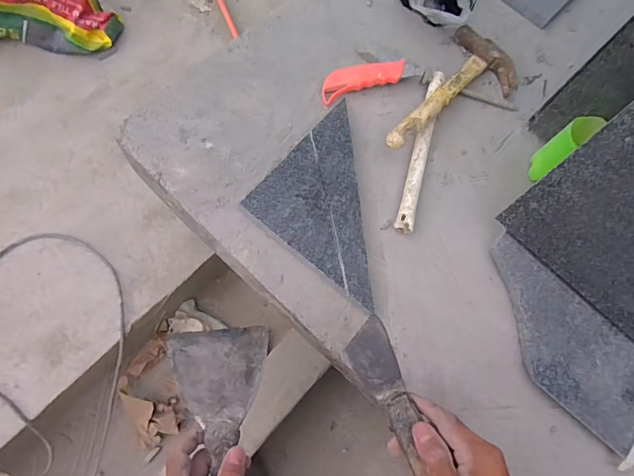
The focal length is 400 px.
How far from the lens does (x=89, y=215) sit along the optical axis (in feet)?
3.542

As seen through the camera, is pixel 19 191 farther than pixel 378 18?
Yes

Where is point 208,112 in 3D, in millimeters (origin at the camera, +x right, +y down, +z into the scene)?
(-148, -171, 546)

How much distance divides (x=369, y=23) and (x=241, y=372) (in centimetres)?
55.4

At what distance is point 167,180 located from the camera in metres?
0.508

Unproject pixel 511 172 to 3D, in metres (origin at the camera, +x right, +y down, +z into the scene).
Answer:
(0.271, -0.091, 0.557)

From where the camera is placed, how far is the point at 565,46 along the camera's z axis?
67.0 centimetres

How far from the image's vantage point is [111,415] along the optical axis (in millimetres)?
1040

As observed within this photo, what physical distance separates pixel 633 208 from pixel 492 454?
291mm

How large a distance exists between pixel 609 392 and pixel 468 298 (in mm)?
184

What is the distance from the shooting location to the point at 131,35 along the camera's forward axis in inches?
51.61

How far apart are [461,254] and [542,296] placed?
0.348ft

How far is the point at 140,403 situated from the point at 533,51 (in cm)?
120.6

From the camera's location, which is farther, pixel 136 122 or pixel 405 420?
pixel 136 122

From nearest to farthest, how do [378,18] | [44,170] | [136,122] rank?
1. [136,122]
2. [378,18]
3. [44,170]

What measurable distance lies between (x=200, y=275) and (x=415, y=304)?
2.863 ft

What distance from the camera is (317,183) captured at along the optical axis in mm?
503

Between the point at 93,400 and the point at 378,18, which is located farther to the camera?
the point at 93,400

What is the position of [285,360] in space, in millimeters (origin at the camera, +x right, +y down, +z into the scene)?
(-75, 288, 938)

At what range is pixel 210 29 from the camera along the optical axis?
1.371m

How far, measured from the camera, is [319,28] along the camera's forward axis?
0.614 meters

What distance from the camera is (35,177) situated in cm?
112.1

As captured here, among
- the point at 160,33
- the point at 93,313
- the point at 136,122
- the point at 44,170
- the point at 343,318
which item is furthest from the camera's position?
the point at 160,33
